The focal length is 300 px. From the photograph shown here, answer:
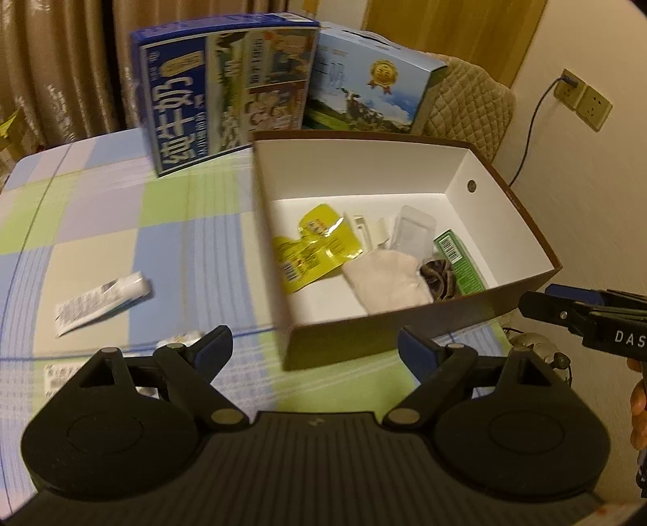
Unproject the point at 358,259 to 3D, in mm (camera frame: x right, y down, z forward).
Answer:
(46, 2, 332)

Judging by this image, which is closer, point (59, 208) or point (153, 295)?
point (153, 295)

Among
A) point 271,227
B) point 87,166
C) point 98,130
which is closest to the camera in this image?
point 271,227

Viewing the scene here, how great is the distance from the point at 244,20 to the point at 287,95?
0.160 meters

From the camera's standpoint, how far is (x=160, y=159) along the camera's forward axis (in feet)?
1.331

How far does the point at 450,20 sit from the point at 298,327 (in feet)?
2.382

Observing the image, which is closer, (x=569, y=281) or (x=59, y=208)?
(x=59, y=208)

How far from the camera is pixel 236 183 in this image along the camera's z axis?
44.6 cm

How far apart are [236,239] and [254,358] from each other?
16.0 cm

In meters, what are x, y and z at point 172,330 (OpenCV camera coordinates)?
(-0.157, 0.079, 0.297)

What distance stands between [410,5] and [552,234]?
681mm

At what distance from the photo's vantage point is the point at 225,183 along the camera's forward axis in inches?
17.37

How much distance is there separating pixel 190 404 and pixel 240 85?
45.2 cm

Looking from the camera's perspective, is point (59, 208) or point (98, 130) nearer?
point (59, 208)

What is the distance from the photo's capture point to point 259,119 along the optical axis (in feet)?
1.543

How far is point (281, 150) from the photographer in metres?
0.363

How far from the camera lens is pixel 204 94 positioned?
1.206 feet

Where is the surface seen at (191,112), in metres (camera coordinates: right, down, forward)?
(-0.182, -0.213, 0.380)

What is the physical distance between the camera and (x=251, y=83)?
0.403 meters

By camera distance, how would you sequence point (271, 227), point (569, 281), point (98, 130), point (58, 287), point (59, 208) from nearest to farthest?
point (271, 227) < point (58, 287) < point (59, 208) < point (569, 281) < point (98, 130)

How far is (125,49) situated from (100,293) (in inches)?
51.01

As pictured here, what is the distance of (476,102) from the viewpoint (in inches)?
24.76

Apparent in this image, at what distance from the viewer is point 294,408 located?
0.273m
